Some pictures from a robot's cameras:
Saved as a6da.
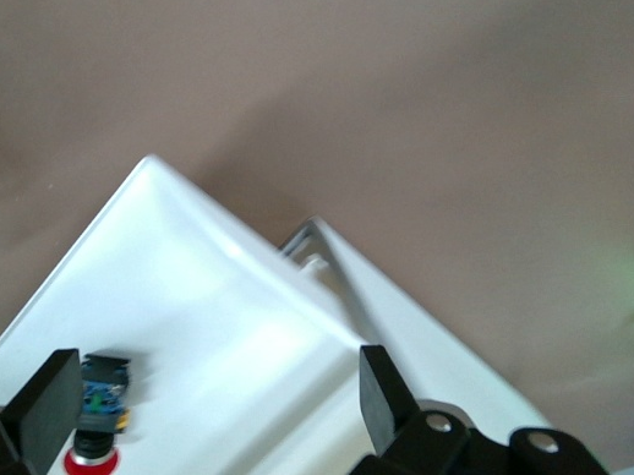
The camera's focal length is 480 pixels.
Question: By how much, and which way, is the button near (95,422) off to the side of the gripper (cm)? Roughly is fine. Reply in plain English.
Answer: Looks like 10 centimetres to the left.

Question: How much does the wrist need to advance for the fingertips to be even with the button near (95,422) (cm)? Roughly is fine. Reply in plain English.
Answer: Still 15 centimetres.

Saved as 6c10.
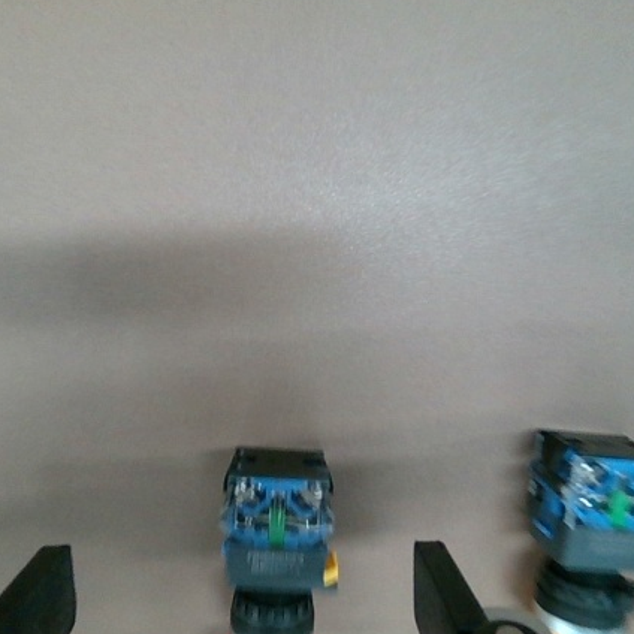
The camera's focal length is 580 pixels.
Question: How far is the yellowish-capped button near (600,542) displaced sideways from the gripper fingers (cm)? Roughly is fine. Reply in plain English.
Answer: I'd say 11 centimetres to the right.

